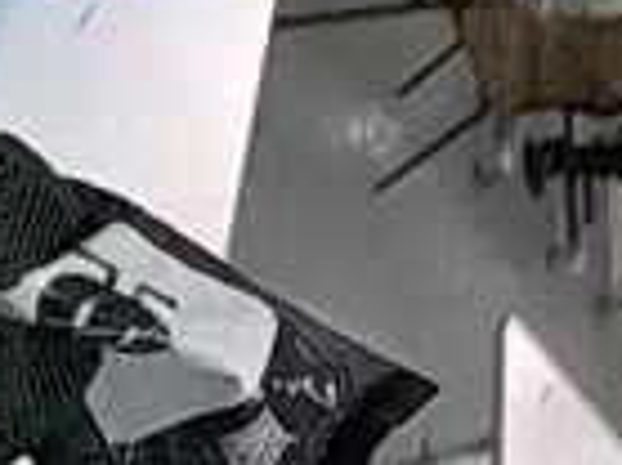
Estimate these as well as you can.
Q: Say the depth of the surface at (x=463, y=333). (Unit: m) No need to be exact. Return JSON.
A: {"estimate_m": 2.8}
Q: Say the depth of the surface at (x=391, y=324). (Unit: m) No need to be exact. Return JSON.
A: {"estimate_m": 2.4}
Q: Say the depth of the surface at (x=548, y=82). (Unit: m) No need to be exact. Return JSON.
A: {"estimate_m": 2.1}
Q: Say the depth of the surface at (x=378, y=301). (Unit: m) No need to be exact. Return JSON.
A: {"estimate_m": 2.4}
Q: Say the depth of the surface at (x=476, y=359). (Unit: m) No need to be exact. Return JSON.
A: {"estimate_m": 2.8}
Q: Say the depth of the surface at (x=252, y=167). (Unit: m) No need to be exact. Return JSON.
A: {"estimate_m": 2.1}
